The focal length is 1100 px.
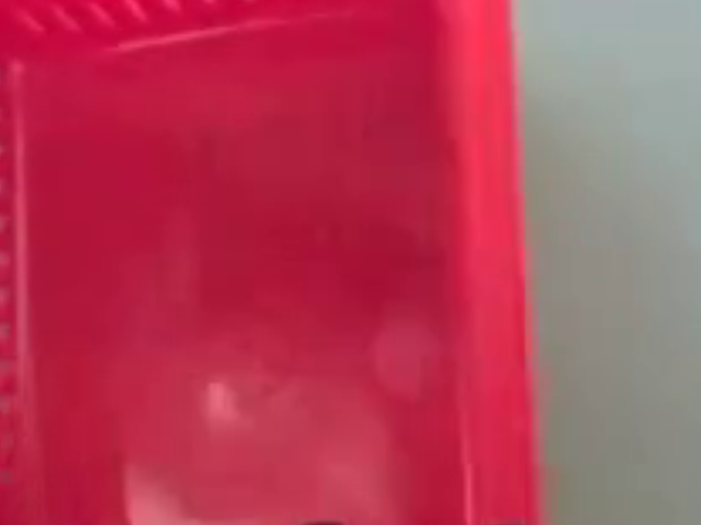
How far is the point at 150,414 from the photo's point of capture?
0.812 ft

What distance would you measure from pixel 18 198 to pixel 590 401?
138 millimetres

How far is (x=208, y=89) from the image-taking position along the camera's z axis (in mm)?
251

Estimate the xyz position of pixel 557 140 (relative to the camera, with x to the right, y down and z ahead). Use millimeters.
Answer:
(44, -26, 242)

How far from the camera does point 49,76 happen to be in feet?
0.84

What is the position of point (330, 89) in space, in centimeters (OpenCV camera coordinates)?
(-0.5, -3.7, 24.5)

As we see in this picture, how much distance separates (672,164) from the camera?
0.24 meters

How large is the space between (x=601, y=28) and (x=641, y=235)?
4.5 centimetres

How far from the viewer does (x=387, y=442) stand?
0.786 ft

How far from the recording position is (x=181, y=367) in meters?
0.25

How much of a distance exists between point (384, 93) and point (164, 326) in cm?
7.1

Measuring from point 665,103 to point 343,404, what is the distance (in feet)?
0.31

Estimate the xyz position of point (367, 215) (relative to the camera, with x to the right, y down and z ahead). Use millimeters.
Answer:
(3, -10, 243)

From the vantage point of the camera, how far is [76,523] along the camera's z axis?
0.822 ft

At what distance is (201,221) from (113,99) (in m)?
0.03

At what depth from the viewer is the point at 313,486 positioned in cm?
24.2

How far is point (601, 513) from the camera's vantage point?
0.784 feet
